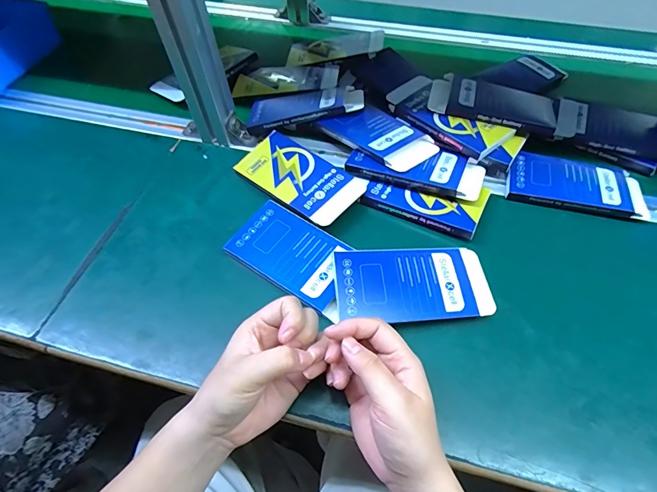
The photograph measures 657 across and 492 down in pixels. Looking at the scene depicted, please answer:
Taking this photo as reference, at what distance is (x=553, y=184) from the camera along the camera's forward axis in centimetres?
43.9

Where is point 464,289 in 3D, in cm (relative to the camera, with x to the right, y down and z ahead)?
(13.4, 4.3, 37.0)

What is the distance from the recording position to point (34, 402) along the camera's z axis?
22.16 inches

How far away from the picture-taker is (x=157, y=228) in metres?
0.449

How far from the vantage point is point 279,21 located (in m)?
0.719

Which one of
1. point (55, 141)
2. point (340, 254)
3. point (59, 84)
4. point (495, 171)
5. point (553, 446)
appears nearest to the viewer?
point (553, 446)

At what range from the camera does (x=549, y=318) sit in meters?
0.366

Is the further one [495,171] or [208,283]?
[495,171]

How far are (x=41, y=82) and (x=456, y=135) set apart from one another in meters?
0.631

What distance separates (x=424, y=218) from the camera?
0.426 meters

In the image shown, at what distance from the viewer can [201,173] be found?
48.7 centimetres

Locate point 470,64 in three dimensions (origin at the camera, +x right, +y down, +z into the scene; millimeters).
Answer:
(226, -288, 599)

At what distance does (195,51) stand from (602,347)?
1.666ft

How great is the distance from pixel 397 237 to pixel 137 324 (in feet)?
0.925

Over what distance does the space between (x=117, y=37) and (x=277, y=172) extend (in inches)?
25.92

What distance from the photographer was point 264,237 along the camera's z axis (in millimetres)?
417

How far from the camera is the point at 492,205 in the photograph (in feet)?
1.442

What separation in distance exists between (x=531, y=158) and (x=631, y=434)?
31.0cm

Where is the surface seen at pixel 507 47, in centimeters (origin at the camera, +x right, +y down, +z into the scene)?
(31.0, -34.2, 64.9)

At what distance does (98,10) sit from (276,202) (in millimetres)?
668

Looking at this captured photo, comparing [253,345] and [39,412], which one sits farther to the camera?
[39,412]

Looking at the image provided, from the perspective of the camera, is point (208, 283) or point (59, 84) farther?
point (59, 84)

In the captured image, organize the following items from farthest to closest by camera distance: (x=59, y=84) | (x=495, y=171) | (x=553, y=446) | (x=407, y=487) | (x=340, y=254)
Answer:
(x=59, y=84)
(x=495, y=171)
(x=340, y=254)
(x=553, y=446)
(x=407, y=487)
